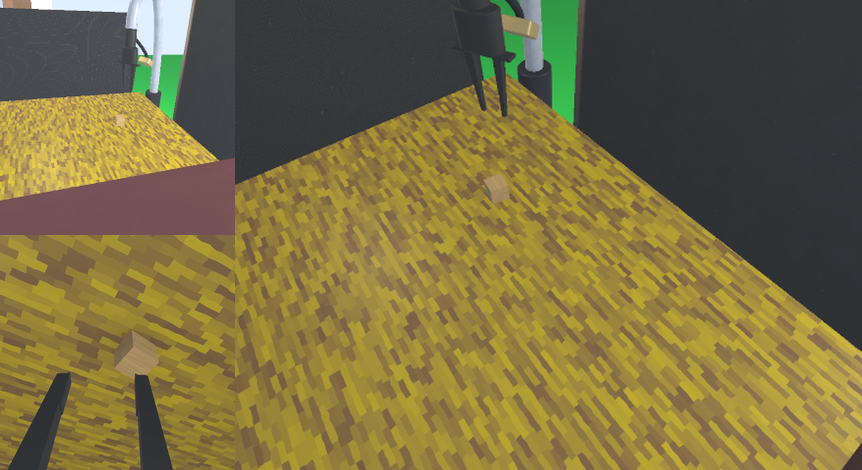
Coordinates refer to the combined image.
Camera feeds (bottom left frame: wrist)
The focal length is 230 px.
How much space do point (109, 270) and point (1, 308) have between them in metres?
0.127

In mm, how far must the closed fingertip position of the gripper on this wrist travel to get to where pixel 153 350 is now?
144

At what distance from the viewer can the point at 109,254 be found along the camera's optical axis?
220 mm

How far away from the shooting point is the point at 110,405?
342 millimetres

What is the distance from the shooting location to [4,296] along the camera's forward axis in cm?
24.4

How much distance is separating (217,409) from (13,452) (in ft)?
1.176

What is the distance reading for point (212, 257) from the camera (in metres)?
0.222

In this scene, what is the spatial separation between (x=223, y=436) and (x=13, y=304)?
1.233 feet

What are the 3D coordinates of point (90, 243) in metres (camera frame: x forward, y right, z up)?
(0.214, -0.026, 0.103)

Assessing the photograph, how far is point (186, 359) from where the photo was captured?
0.960 feet

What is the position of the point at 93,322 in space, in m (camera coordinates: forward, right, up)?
(0.262, -0.027, 0.035)

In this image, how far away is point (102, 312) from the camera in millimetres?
255

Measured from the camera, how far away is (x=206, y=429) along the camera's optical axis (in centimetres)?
37.4

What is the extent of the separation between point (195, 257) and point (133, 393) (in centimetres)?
19.2

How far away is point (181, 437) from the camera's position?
15.21 inches

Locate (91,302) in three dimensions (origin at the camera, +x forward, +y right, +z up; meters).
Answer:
(0.248, -0.029, 0.054)

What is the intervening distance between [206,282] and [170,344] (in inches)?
3.17

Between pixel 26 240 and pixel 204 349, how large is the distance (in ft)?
0.750

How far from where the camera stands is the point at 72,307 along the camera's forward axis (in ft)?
0.826
